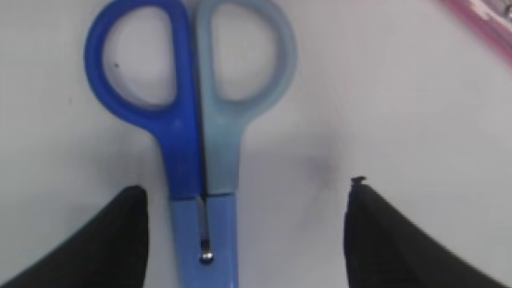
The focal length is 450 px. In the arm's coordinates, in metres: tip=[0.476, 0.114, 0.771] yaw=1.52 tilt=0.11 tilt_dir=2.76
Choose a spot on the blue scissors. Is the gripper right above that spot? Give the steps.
Blue scissors: pixel (197, 142)
Spot straight below the gripper: (246, 200)
Error right in the picture ≈ -0.013 m
Error up in the picture ≈ 0.019 m
Picture right, in the arm's axes = (cos(yaw), sin(yaw)) = (cos(1.52), sin(1.52)) = (0.051, 0.999)
Picture up, in the arm's axes = (-sin(yaw), cos(yaw)) = (-0.999, 0.051)
Move = error right * picture right + error up * picture up = -0.013 * (0.051, 0.999) + 0.019 * (-0.999, 0.051) = (-0.020, -0.012) m
Target = tip + move = (0.476, 0.114) + (-0.020, -0.012) = (0.456, 0.102) m
Distance to move = sqrt((-0.020)^2 + (-0.012)^2) = 0.023 m
Lined up (within 0.02 m)? 0.023 >= 0.02, so no
